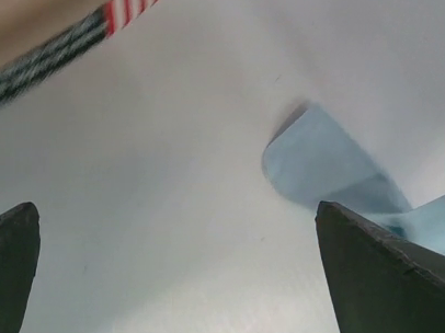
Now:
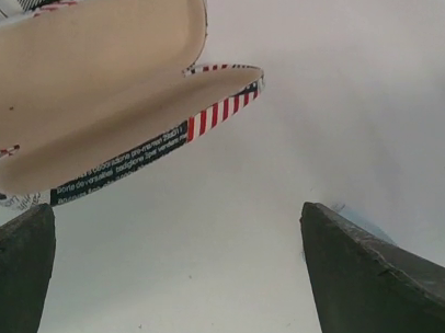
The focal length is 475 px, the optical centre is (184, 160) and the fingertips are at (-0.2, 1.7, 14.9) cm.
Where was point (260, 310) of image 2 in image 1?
[226, 229]
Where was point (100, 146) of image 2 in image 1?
out of view
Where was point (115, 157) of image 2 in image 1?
[9, 64]
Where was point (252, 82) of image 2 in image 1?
out of view
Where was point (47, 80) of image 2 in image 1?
out of view
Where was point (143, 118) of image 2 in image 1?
[47, 12]
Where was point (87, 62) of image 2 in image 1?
out of view
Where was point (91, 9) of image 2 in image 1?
out of view
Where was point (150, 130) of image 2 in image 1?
[56, 25]
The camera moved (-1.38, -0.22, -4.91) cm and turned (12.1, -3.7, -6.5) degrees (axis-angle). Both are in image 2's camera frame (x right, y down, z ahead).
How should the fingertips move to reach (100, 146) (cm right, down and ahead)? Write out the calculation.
Same point in image 1: out of view, so can't triangulate
Depth ~ 23.0 cm
Right of the camera = (x - centre x) * depth / focal length = (100 - 184) * 23.0 / 475 = -4.1 cm
Down from the camera = (y - centre y) * depth / focal length = (146 - 160) * 23.0 / 475 = -0.7 cm
Offset = (right, down, depth) - fingertips = (-4.1, -0.7, 23.0) - (-0.2, 1.7, 14.9) = (-3.9, -2.4, 8.1) cm
Between the fingers? no
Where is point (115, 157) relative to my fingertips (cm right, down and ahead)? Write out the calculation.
Same point in image 1: (9, 64)
Lens distortion: small
With the camera's turn undone = (9, 64) rotated by (-12.1, 3.7, 6.5) degrees = (53, 150)
Parallax in x = 53 - 115 = -62 px
Pixels from centre = 53 - 184 = -131 px
Depth = (focal length * move right - pixels from centre * move ahead) / parallax = (475 * (-1.38) - (-131) * (-4.91)) / (-62) = (-655.5 - 643.21) / (-62) = -1298.71 / (-62) = 20.9 cm
Right of the camera = (x - centre x) * depth / focal length = (115 - 184) * 20.9 / 475 = -3.0 cm
Down from the camera = (y - centre y) * depth / focal length = (157 - 160) * 20.9 / 475 = -0.1 cm
Offset = (right, down, depth) - fingertips = (-3.0, -0.1, 20.9) - (-0.2, 1.7, 14.9) = (-2.8, -1.8, 6.0) cm
Between the fingers? no
